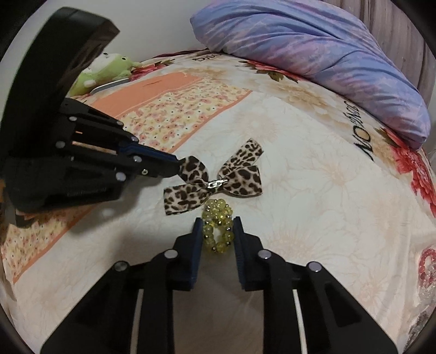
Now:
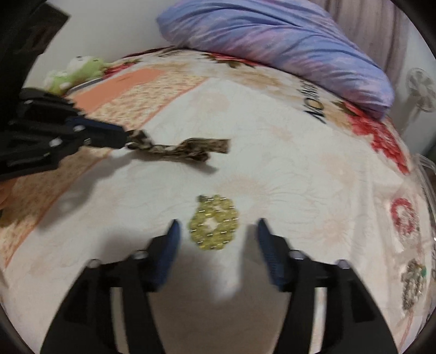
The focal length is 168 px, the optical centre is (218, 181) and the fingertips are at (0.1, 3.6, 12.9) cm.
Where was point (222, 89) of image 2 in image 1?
[267, 109]
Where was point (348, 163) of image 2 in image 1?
[394, 214]
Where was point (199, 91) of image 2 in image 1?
[242, 109]
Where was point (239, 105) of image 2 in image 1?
[289, 133]
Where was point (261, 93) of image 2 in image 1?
[310, 117]
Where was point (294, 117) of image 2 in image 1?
[347, 152]
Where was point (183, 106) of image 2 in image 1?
[224, 129]
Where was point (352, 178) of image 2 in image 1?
[395, 232]
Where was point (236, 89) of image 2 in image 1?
[284, 111]
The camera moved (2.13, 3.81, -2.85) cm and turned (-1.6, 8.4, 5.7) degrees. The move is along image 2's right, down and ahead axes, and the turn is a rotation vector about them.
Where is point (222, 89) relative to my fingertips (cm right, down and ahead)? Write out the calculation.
Match in image 1: (267, 109)
Lens distortion: too large to triangulate
Depth by eye ≈ 23.6 cm
Right of the camera ≈ 0.6 cm
Down from the camera ≈ -14.6 cm
From the fingertips = (right, down, depth) - fingertips = (0.6, -14.6, 23.6) - (0.1, 3.6, 12.9) = (0.5, -18.2, 10.7) cm
Would the fingertips close on that exact spot? no
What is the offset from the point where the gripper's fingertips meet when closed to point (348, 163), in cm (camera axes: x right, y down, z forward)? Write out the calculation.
Match in image 1: (394, 214)
Lens distortion: too large to triangulate
Depth by eye ≈ 16.8 cm
Right of the camera ≈ 17.0 cm
Down from the camera ≈ -2.4 cm
From the fingertips = (right, down, depth) - fingertips = (17.0, -2.4, 16.8) - (0.1, 3.6, 12.9) = (16.9, -6.0, 3.9) cm
Would the fingertips close on that exact spot? no
